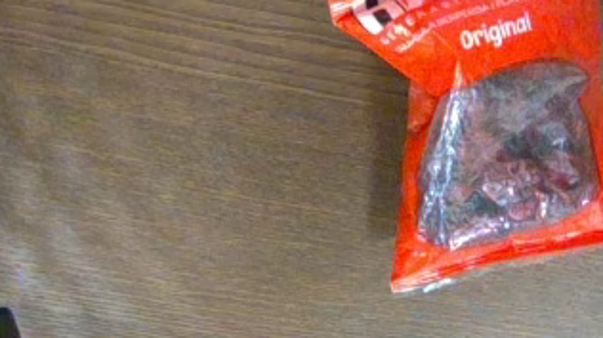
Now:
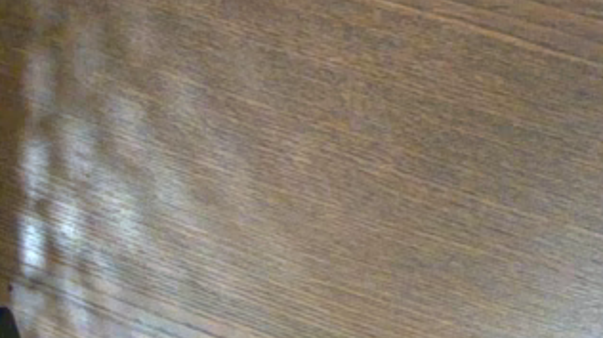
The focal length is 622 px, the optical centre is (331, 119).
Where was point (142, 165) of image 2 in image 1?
[38, 222]
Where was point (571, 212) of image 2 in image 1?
[362, 205]
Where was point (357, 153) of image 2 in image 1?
[210, 185]
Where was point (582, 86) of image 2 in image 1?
[354, 117]
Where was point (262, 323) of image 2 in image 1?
out of view
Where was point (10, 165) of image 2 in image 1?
out of view
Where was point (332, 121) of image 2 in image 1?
[189, 164]
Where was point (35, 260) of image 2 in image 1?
out of view
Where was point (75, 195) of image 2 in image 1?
out of view
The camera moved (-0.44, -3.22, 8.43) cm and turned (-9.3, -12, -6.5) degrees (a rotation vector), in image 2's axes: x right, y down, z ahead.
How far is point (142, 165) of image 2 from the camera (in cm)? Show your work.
Same point in image 1: (38, 222)
Lens distortion: small
Corrected for the turn = (38, 222) rotated by (9.3, 12, 6.5) degrees = (183, 92)
Shift in y = 92 − 165 = -73 px
Pixels from centre = 92 − 119 = -27 px
Depth = (focal length × move down − pixels from centre × move ahead) / shift = (622 × (-3.22) − (-27) × 8.43) / (-73) = (-2002.84 − (-227.61)) / (-73) = -1775.23 / (-73) = 24.3 cm
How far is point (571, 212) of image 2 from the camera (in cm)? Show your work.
Same point in image 1: (362, 205)
Lens distortion: small
Corrected for the turn = (362, 205) rotated by (9.3, 12, 6.5) degrees = (490, 115)
Shift in y = 115 − 212 = -97 px
Pixels from centre = 115 − 119 = -4 px
Depth = (focal length × move down − pixels from centre × move ahead) / shift = (622 × (-3.22) − (-4) × 8.43) / (-97) = (-2002.84 − (-33.72)) / (-97) = -1969.12 / (-97) = 20.3 cm
